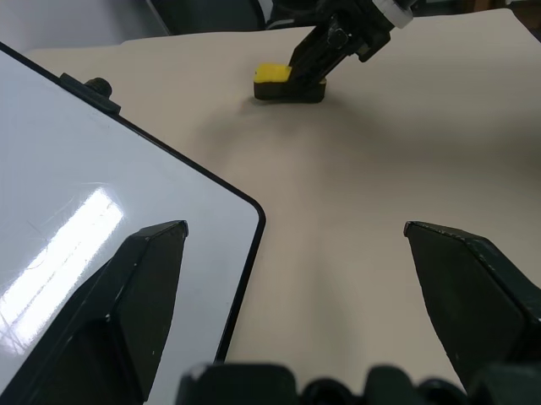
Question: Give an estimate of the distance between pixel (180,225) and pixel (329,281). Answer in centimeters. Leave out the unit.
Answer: 13.0

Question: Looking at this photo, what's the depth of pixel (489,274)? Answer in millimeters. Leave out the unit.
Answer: 66

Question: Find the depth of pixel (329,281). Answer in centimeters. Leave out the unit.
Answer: 20.4

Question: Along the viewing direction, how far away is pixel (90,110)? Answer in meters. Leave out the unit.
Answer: 0.185

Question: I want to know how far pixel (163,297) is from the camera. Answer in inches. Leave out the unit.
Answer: 3.2

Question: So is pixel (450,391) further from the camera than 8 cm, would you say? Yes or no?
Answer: No

